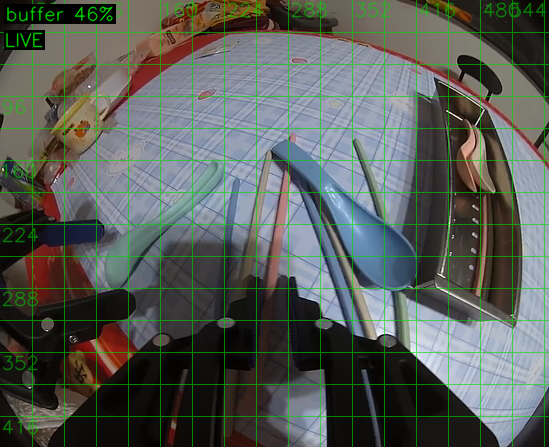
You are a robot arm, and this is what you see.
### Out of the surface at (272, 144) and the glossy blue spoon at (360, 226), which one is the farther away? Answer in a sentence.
The surface at (272, 144) sits farther back.

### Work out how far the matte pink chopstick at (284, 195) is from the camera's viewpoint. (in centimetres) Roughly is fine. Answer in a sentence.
Its depth is about 16 centimetres.

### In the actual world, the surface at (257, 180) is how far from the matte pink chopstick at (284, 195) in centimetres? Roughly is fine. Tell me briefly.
Roughly 3 centimetres in a straight line.

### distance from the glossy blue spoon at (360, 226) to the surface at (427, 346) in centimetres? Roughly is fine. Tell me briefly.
Roughly 10 centimetres in a straight line.

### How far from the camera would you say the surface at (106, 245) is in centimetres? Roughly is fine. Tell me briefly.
Looks like 16 centimetres.

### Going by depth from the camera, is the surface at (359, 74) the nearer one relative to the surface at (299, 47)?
yep

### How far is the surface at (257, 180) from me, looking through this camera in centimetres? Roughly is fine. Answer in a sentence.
The camera is 17 centimetres from the surface at (257, 180).

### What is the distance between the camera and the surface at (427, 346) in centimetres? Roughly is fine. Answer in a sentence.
Its depth is about 10 centimetres.

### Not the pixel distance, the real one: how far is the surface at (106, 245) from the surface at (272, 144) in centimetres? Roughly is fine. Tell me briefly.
Just about 19 centimetres.

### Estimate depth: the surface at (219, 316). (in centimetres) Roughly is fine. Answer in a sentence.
It's roughly 13 centimetres from the lens.

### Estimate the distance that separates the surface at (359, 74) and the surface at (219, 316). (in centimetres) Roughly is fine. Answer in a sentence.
It comes to 35 centimetres.

